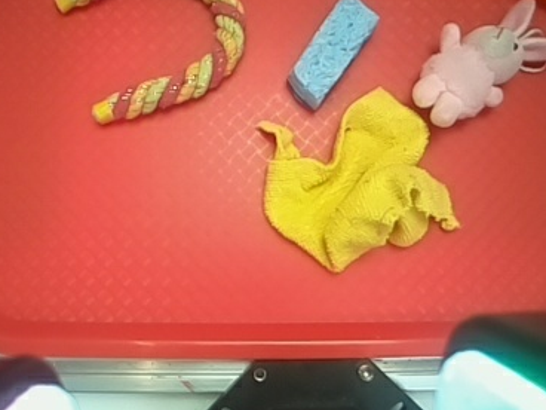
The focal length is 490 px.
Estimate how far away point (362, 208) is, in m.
0.25
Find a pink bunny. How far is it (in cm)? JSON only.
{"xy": [478, 69], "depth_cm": 26.9}
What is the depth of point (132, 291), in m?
0.29
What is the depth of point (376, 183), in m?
0.24
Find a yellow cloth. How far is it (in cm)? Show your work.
Pixel: (361, 184)
Edge pixels: (265, 209), (420, 158)
Span in pixels = √((420 - 265)² + (209 - 158)²) = 163 px
Real span ≈ 9.2 cm
Depth = focal length × real span / span in pixels = 490 × 9.2 / 163 = 27.7 cm
